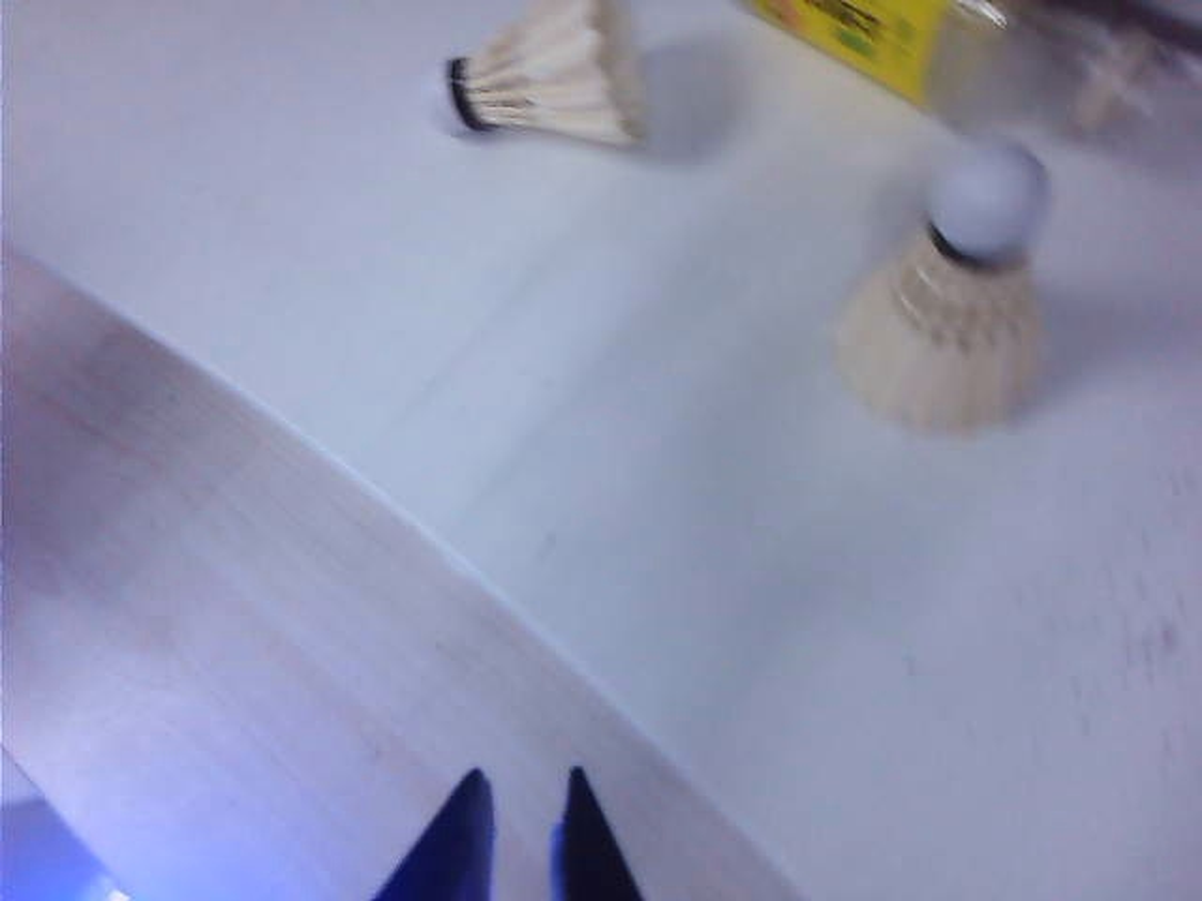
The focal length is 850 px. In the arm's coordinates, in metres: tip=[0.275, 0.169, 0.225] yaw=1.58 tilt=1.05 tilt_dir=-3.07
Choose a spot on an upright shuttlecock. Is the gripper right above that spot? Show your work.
Upright shuttlecock: at (949, 303)
Spot straight below the gripper: (663, 867)
Error right in the image ≈ 0.087 m
Error up in the image ≈ 0.133 m
Image right, in the arm's axes = (cos(yaw), sin(yaw)) = (cos(1.58), sin(1.58)) = (-0.009, 1.000)
Image up, in the arm's axes = (-sin(yaw), cos(yaw)) = (-1.000, -0.009)
Move = error right * image right + error up * image up = 0.087 * (-0.009, 1.000) + 0.133 * (-1.000, -0.009) = (-0.134, 0.086) m
Target = tip + move = (0.275, 0.169) + (-0.134, 0.086) = (0.141, 0.255) m
Length of the move = sqrt((-0.134)^2 + 0.086^2) = 0.159 m
Lined up (within 0.02 m)? 0.159 >= 0.02, so no
